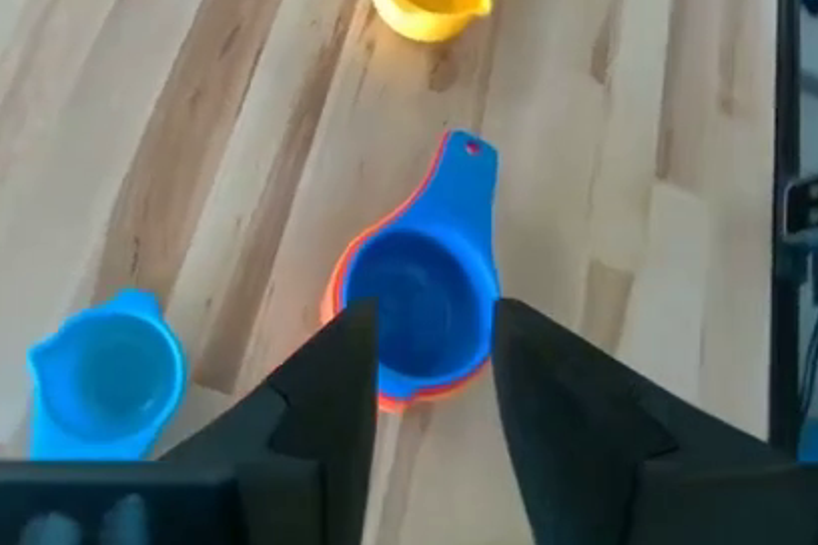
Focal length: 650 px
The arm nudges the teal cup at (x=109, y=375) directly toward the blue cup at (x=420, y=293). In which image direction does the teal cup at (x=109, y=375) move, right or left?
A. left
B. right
B

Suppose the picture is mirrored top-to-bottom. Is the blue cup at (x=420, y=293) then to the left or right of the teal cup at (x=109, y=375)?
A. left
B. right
B

